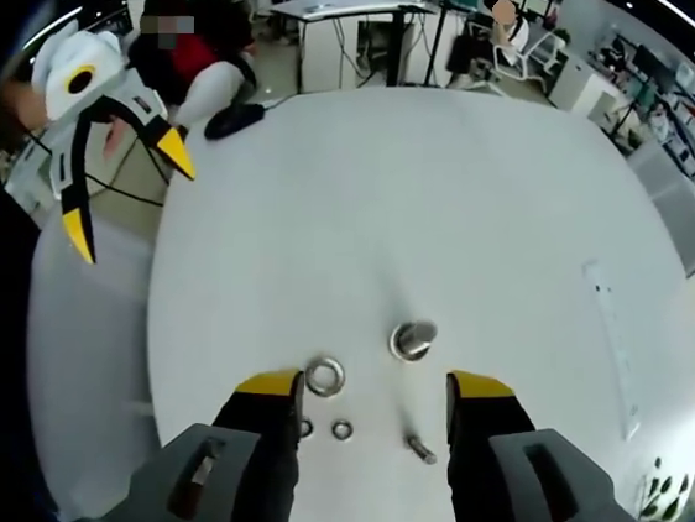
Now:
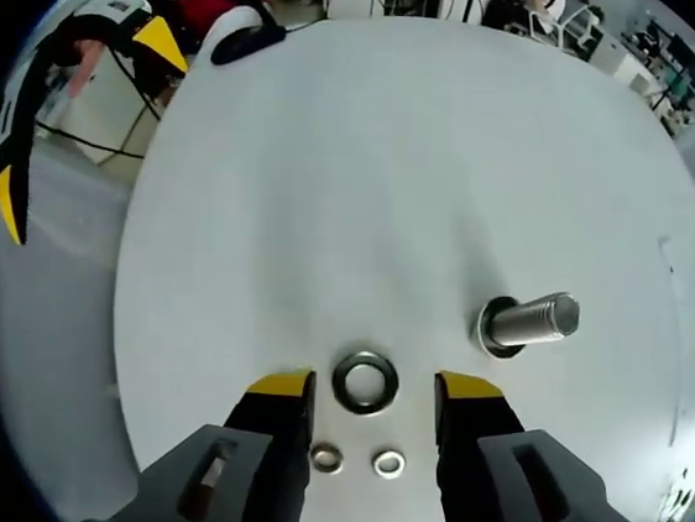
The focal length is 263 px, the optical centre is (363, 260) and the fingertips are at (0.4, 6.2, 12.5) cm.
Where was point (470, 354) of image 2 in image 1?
[388, 359]
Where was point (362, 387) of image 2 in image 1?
[322, 378]
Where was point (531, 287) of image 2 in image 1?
[444, 311]
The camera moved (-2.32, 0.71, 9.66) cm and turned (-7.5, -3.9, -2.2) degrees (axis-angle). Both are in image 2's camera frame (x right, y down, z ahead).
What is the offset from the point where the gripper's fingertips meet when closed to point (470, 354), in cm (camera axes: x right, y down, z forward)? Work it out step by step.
Same point in image 1: (388, 359)
Lens distortion: too large to triangulate
Depth ≈ 13.6 cm
Right of the camera ≈ 6.2 cm
Down from the camera ≈ 5.4 cm
From the fingertips = (right, down, depth) - fingertips = (6.2, 5.4, 13.6) - (0.4, 6.2, 12.5) = (5.8, -0.8, 1.1) cm
Between the fingers? no
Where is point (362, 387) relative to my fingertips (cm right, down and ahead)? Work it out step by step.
Same point in image 1: (322, 378)
Lens distortion: too large to triangulate
Depth ≈ 13.1 cm
Right of the camera ≈ -0.1 cm
Down from the camera ≈ 6.9 cm
From the fingertips = (right, down, depth) - fingertips = (-0.1, 6.9, 13.1) - (0.4, 6.2, 12.5) = (-0.5, 0.7, 0.6) cm
Between the fingers? maybe
